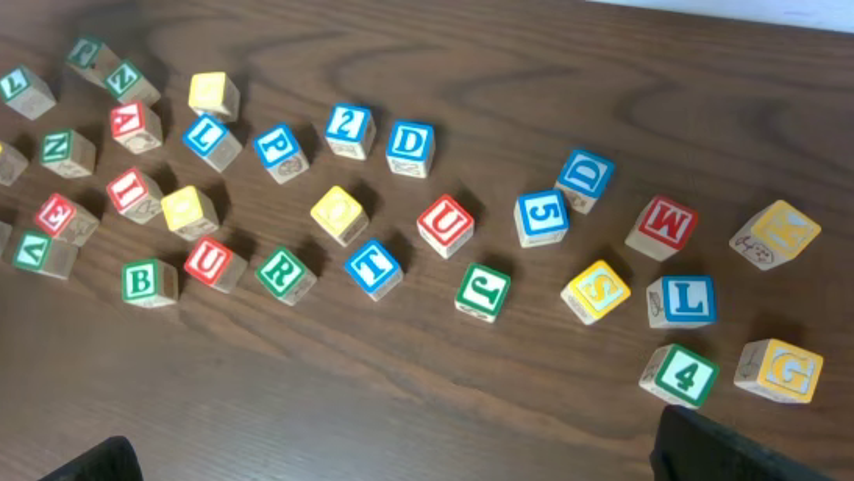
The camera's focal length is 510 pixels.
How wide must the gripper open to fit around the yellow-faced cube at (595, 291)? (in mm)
Best guess: 36 millimetres.
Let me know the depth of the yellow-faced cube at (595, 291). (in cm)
33.3 centimetres.
